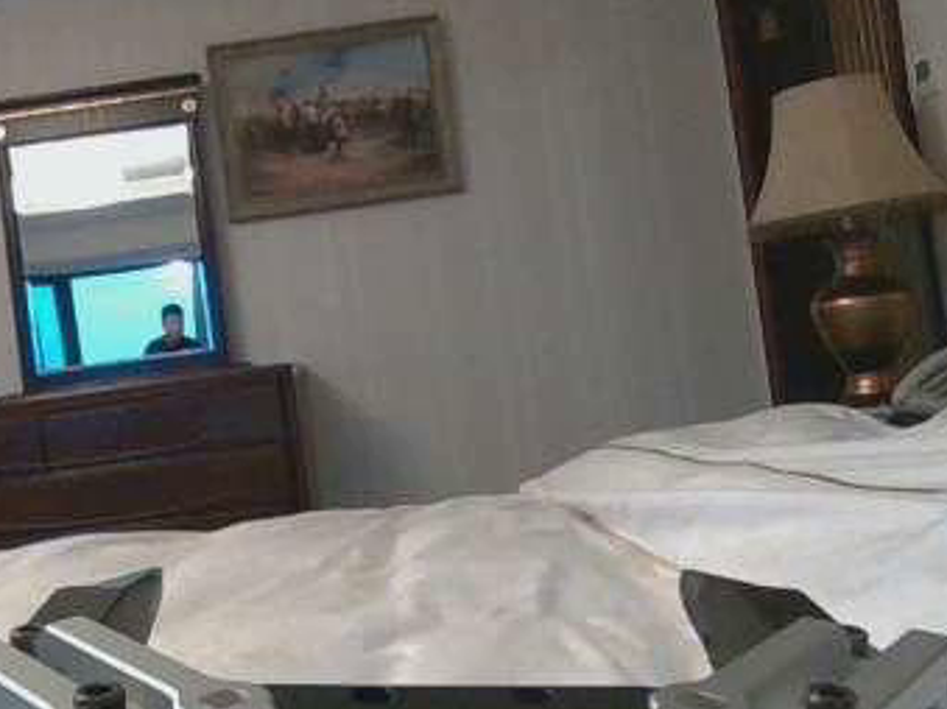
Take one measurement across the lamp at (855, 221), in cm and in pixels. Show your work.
True size ≈ 57.1 cm
Edge pixels: (785, 94), (912, 323)
Apparent size = √((912 − 785)² + (323 − 94)²) = 262 px
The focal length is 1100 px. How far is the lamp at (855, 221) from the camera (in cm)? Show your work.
Depth = focal length × true size ÷ apparent size = 1100 × 57.1 ÷ 262 = 239.7 cm
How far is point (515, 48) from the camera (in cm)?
370.7
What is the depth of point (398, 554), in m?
1.256
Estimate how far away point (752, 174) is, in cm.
359.0
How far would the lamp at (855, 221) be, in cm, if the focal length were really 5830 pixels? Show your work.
Depth = focal length × true size ÷ apparent size = 5830 × 57.1 ÷ 262 = 1270.6 cm
